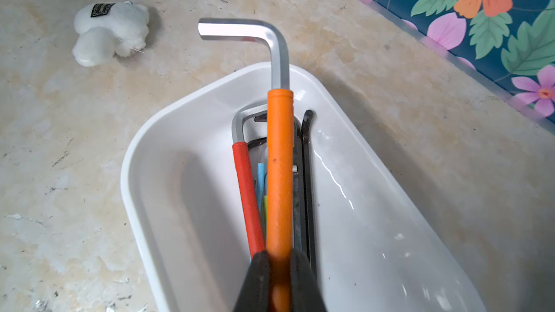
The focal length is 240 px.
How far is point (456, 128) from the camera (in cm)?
25.8
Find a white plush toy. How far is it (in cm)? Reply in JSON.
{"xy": [110, 25], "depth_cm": 23.9}
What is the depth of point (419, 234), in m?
0.167
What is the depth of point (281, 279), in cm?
8.1
